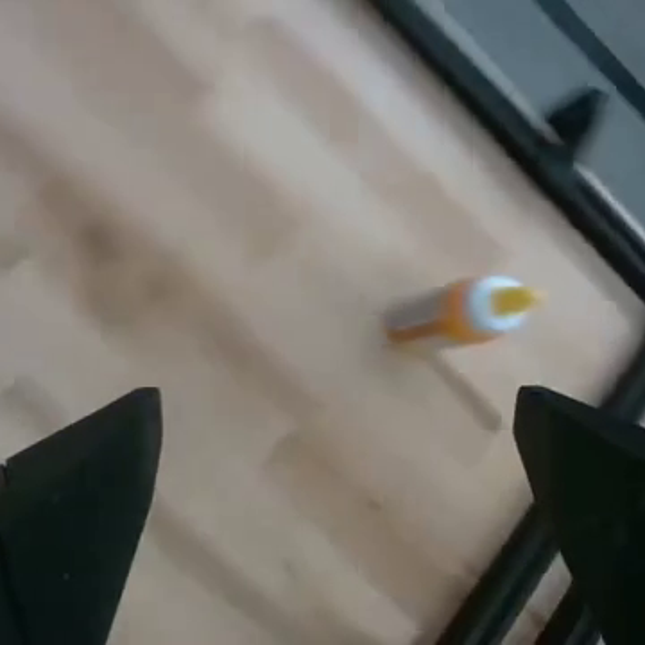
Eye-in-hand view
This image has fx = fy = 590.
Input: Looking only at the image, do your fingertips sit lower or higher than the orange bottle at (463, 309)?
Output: lower
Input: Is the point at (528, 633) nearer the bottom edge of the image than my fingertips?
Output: yes
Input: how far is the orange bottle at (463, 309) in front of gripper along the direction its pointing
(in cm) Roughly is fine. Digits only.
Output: 17
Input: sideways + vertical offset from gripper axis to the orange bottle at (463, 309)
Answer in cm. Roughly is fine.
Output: 7 to the right, then 4 down
